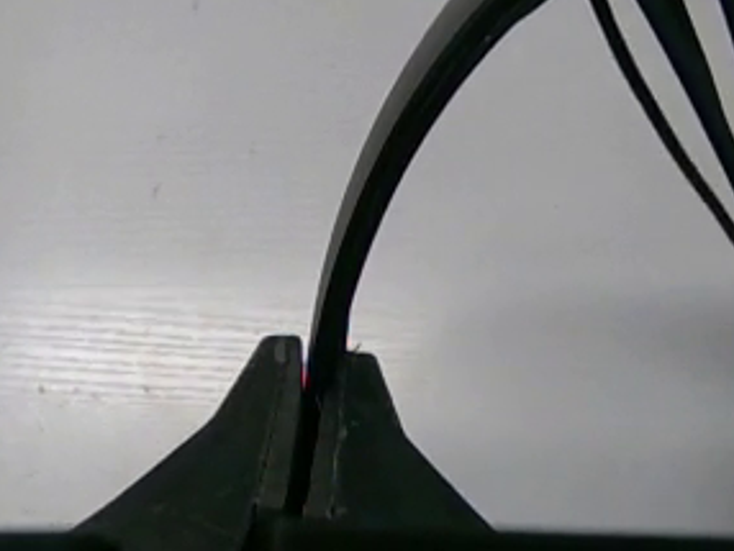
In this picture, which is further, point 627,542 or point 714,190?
point 714,190

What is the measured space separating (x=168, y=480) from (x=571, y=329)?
40.1 centimetres

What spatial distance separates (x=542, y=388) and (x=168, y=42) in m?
0.251

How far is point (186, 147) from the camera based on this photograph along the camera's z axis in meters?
0.496

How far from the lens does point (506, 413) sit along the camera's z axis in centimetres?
47.3

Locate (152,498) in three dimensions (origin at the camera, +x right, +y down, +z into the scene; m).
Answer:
(-0.019, 0.019, 0.088)

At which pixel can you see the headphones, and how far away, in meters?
[445, 39], 0.114 meters

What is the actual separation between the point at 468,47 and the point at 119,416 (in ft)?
1.306

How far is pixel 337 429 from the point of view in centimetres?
10.7

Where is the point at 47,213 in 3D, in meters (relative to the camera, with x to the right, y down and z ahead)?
(-0.157, -0.030, 0.494)

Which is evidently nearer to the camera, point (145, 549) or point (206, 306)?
point (145, 549)

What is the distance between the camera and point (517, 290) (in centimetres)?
48.1

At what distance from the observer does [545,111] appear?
1.616 ft

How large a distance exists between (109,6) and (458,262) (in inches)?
8.64

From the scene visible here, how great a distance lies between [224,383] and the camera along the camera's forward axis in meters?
0.479

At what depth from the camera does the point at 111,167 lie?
0.496 metres

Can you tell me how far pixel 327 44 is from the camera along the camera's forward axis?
1.644ft

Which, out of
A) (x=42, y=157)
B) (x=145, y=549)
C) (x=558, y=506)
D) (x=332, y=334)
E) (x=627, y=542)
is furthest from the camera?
(x=42, y=157)
